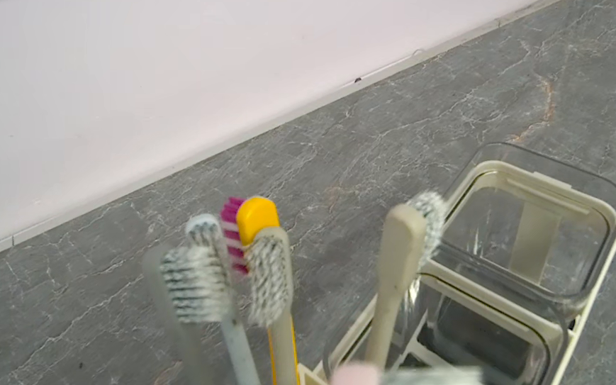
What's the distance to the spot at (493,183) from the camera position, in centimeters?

26.2 cm from the camera.

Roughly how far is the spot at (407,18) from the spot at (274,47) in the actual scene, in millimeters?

roughly 167 mm

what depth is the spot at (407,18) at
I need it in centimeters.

53.6 cm or so.

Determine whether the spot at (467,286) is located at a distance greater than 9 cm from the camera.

yes

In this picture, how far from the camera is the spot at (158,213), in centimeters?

It's 41.2 cm away.

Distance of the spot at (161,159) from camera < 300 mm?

no

